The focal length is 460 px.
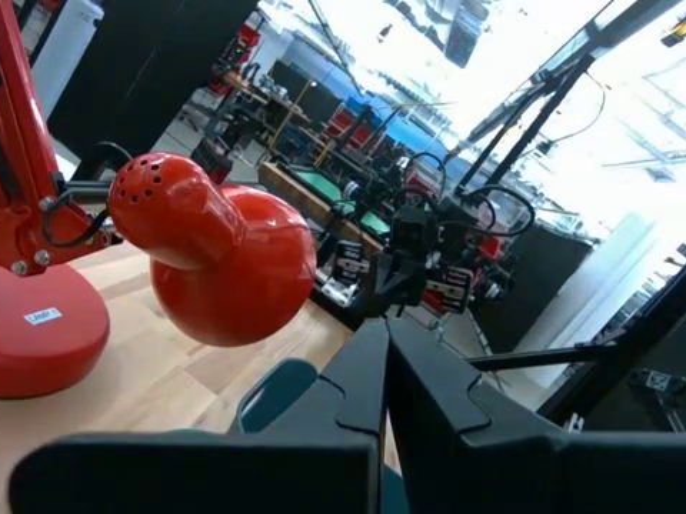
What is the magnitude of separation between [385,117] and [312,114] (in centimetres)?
69.8

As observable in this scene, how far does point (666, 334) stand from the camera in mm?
649

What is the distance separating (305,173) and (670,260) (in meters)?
2.88

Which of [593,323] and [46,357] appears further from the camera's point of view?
[593,323]

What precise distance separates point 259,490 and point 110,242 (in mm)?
291

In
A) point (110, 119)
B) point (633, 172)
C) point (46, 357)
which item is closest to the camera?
point (46, 357)

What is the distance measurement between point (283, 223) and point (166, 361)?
0.17 metres

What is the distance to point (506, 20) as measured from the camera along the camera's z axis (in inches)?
150.34

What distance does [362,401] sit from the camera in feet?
0.21

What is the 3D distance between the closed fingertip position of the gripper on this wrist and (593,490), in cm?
7.4

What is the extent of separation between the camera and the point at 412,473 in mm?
81

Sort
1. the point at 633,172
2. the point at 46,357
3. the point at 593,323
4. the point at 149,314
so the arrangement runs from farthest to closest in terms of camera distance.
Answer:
the point at 633,172 > the point at 593,323 > the point at 149,314 > the point at 46,357

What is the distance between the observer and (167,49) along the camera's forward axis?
2.55 meters

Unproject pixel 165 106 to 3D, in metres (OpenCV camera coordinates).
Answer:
(-1.099, -0.930, 2.864)

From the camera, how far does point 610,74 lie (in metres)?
3.62

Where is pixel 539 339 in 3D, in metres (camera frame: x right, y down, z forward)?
(1.586, 0.664, 3.703)

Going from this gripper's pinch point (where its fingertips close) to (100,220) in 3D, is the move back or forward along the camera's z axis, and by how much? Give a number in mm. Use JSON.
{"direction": "forward", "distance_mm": 151}

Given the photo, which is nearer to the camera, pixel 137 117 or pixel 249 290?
pixel 249 290

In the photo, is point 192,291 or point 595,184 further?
point 595,184

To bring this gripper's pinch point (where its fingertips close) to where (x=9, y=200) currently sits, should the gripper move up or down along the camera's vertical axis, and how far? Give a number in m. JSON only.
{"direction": "up", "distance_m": 0.054}

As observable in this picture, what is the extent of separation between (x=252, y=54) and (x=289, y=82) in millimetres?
489

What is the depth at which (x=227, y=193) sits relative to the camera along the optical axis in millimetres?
332

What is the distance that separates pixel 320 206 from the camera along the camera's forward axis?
5.686 feet

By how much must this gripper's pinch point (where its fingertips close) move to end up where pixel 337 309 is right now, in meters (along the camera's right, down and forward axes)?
(-0.020, 0.067, 0.667)

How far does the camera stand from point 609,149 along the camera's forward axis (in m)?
3.87

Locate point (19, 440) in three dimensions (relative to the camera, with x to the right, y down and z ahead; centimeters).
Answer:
(-18.6, 10.5, 26.3)

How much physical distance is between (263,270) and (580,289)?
385.4cm
